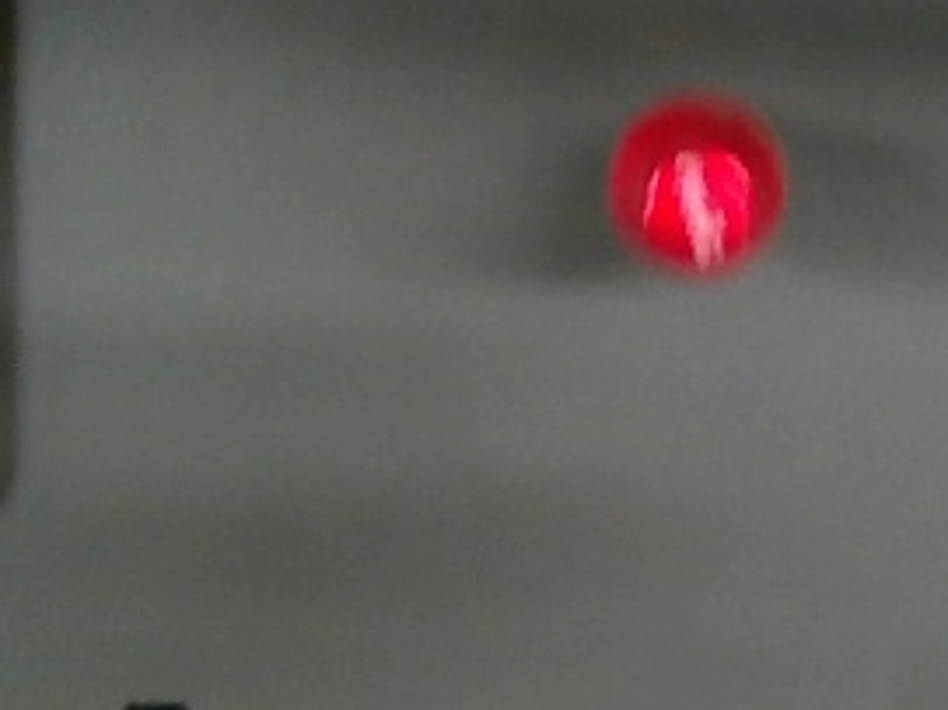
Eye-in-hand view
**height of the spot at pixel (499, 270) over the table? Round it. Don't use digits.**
zero centimetres

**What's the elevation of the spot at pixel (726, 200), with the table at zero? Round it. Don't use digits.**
nine centimetres

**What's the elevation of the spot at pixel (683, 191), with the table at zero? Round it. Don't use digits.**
nine centimetres

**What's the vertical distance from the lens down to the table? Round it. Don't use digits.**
fifty centimetres

